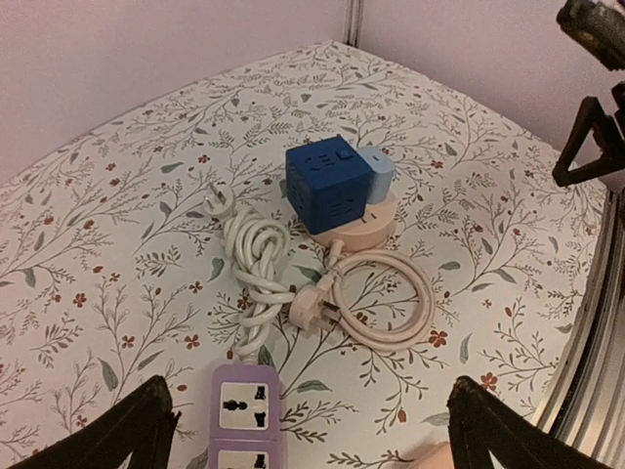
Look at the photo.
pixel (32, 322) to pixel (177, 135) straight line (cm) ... 32.6
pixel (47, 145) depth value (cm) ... 42.7
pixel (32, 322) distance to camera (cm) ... 25.6
